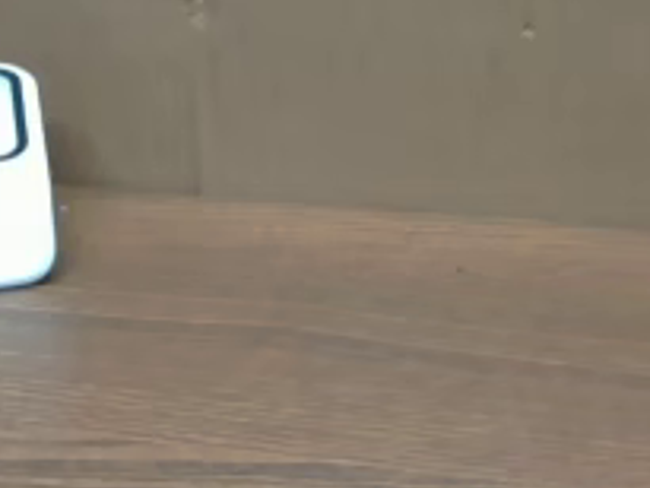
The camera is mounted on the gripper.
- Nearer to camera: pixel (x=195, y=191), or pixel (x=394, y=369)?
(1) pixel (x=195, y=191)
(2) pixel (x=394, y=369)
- (2)
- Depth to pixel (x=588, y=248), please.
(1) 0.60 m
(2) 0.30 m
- (1)
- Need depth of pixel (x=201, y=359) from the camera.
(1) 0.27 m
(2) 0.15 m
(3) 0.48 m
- (3)
